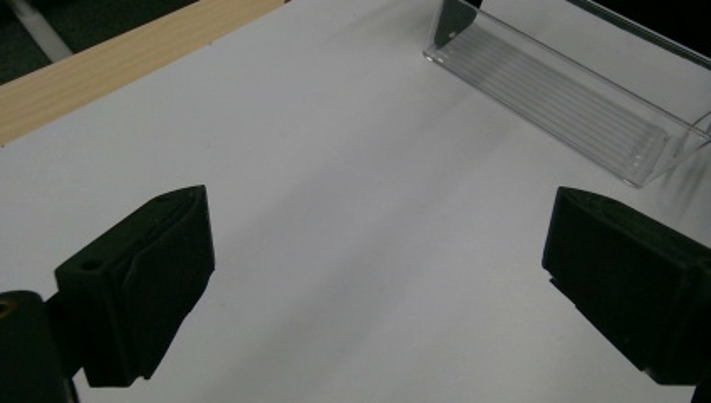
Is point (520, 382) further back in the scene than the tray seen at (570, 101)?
no

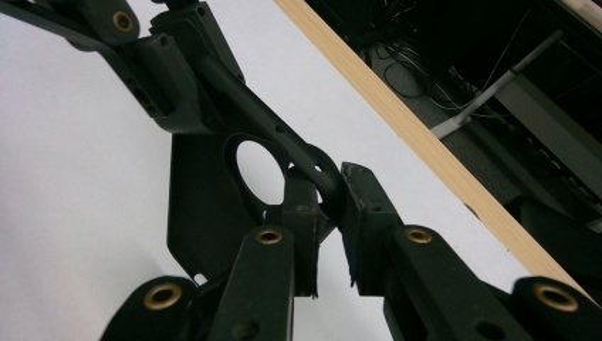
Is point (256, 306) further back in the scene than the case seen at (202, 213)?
no

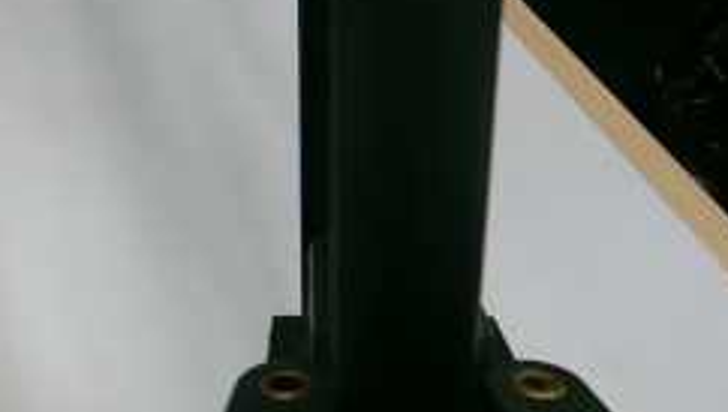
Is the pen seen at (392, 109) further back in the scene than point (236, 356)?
no

